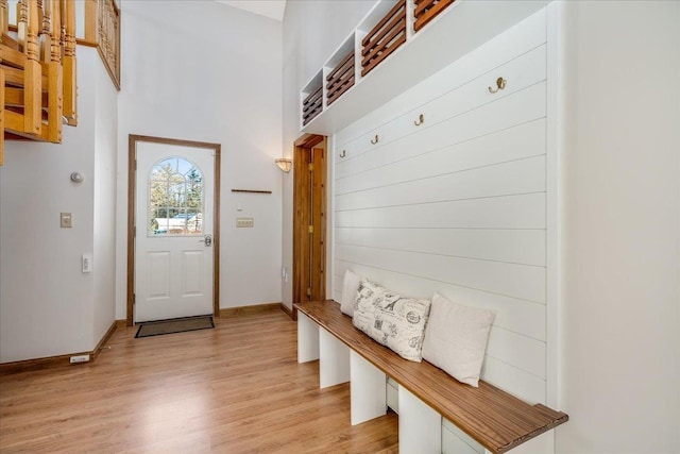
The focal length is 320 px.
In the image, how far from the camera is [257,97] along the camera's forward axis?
429 centimetres

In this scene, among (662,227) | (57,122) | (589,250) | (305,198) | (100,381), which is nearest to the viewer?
(662,227)

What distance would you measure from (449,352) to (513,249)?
0.55m

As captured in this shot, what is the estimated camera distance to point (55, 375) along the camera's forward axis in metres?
2.49

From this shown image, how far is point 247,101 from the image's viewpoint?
13.9ft

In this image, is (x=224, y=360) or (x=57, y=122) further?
(x=224, y=360)

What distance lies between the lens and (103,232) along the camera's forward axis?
304cm

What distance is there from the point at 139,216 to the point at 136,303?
1.02m

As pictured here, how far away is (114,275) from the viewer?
3.51 m

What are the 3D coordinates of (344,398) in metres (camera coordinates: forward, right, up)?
(2.18, 0.03, -1.18)

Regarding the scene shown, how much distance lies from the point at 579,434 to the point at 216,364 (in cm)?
252

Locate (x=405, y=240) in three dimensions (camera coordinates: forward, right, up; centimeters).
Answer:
(199, 41, -9)

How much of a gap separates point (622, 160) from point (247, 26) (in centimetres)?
459

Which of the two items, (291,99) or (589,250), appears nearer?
(589,250)

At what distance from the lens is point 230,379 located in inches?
96.0

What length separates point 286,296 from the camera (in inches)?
167

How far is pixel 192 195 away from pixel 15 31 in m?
1.98

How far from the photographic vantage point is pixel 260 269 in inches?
170

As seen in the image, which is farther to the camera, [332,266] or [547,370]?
[332,266]

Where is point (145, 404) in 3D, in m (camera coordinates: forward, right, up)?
(2.09, -1.29, -1.18)

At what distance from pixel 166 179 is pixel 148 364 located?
6.98 feet

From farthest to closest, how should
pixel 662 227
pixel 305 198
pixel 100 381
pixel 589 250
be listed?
1. pixel 305 198
2. pixel 100 381
3. pixel 589 250
4. pixel 662 227

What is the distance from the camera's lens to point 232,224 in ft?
13.5
